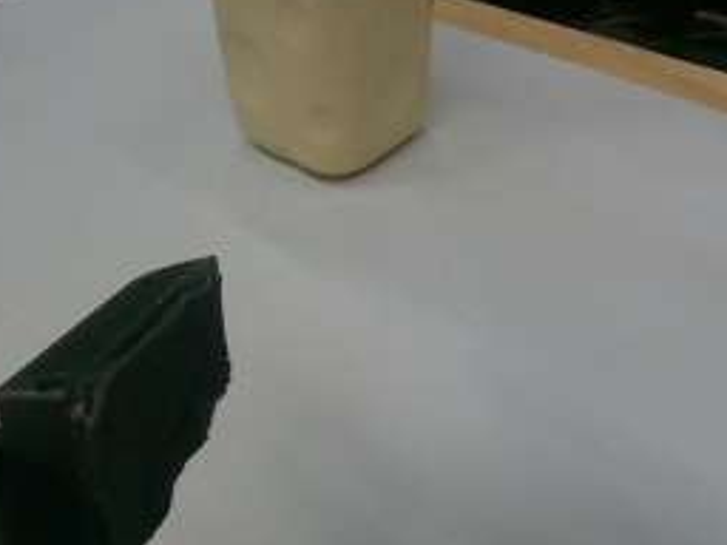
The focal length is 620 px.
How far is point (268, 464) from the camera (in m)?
0.20
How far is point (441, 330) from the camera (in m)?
0.24
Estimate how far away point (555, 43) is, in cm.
47.2
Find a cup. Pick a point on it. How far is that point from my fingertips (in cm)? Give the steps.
Where the fingertips would meet: pixel (470, 293), depth ~ 11.2 cm
Cup: pixel (322, 38), depth ~ 25.1 cm
Ahead = object depth - fingertip depth = 25.1 - 11.2 = 13.9 cm
Right of the fingertips ~ -4.9 cm
Down from the fingertips ~ -9.6 cm
Straight-line distance = sqrt(ahead**2 + right**2 + down**2) = sqrt(13.9**2 + (-4.9)**2 + (-9.6)**2) = 17.6 cm
